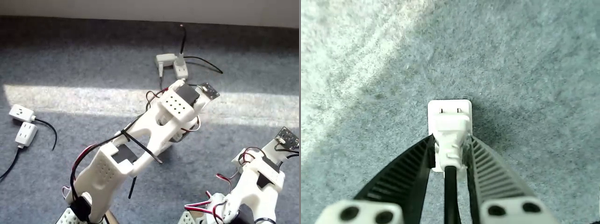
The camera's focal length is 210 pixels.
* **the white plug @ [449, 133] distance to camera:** 12 centimetres
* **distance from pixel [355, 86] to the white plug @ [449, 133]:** 6 centimetres
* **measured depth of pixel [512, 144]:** 14 centimetres
